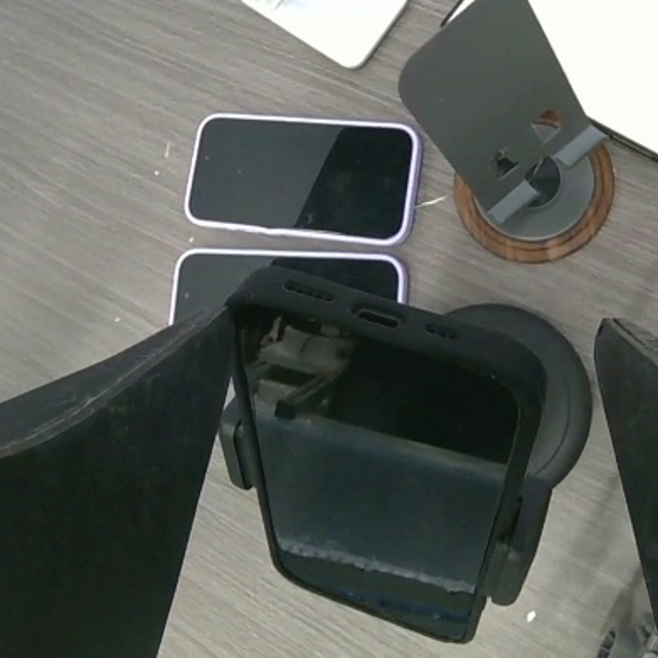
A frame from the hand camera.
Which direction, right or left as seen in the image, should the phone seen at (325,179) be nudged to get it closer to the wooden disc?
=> right
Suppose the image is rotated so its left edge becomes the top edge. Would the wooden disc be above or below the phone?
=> below
